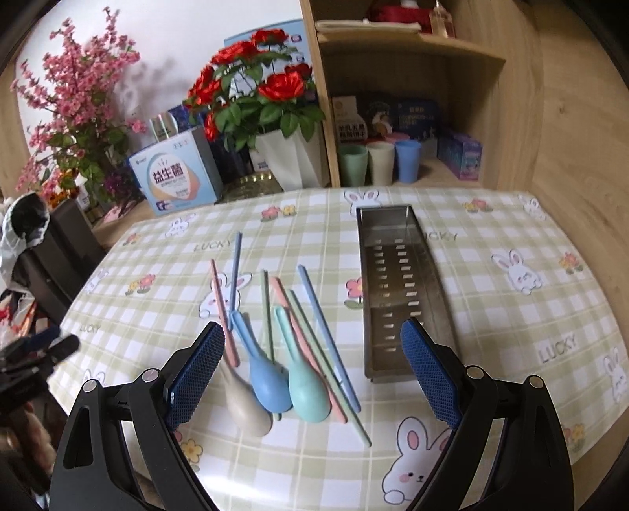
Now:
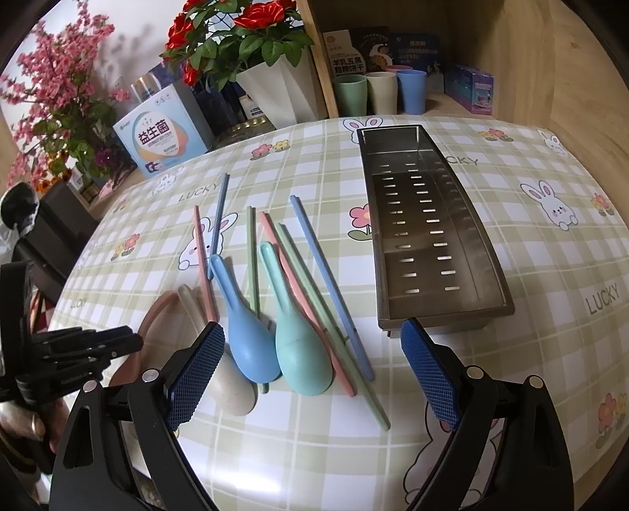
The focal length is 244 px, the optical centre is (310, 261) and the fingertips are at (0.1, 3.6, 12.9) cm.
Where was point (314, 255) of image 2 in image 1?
[317, 319]
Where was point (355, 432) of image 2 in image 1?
[346, 448]
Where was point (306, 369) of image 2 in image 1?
[311, 403]
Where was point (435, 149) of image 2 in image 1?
[420, 229]
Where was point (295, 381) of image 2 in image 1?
[302, 411]
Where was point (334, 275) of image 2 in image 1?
[332, 335]
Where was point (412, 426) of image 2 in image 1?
[388, 444]
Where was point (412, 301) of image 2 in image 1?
[390, 356]
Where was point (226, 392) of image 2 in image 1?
[246, 417]
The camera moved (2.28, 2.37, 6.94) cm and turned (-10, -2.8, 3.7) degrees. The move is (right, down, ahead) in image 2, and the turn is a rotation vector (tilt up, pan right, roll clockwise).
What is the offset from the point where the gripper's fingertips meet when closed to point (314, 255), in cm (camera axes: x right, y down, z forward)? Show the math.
Match in image 1: (317, 319)
Lens distortion: small
With the camera's turn undone = (317, 319) rotated by (10, 2.8, -3.7) degrees = (331, 275)
Shift in y = 275 − 255 = 20 px
Pixels from centre = 275 − 261 = 14 px
Depth = (focal length × move down − pixels from centre × move ahead) / shift = (244 × 2.37 − 14 × 6.94) / 20 = (578.28 − 97.16) / 20 = 481.12 / 20 = 24.1 cm
Right of the camera = (x − centre x) × depth / focal length = (314 − 310) × 24.1 / 244 = 0.4 cm
Down from the camera = (y − centre y) × depth / focal length = (255 − 261) × 24.1 / 244 = -0.6 cm
Offset = (right, down, depth) − fingertips = (0.4, -0.6, 24.1) − (0.1, 3.6, 12.9) = (0.3, -4.2, 11.2) cm
Between the fingers? no
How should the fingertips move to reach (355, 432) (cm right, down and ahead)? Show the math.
Match in image 1: (346, 448)
Lens distortion: too large to triangulate
Depth by eye ≈ 13.6 cm
Right of the camera ≈ 3.1 cm
Down from the camera ≈ 11.8 cm
Offset = (right, down, depth) − fingertips = (3.1, 11.8, 13.6) − (0.1, 3.6, 12.9) = (3.0, 8.2, 0.7) cm
Between the fingers? no
